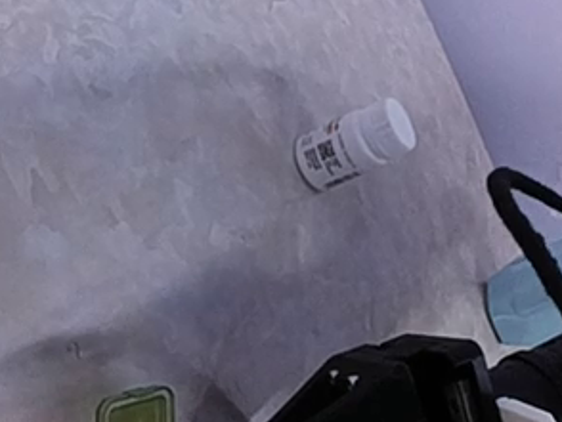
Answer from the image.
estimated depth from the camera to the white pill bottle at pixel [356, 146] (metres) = 0.341
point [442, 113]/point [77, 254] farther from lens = point [442, 113]
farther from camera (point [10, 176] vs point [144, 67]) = point [144, 67]
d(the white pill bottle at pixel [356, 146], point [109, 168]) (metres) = 0.138
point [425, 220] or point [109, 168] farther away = point [425, 220]
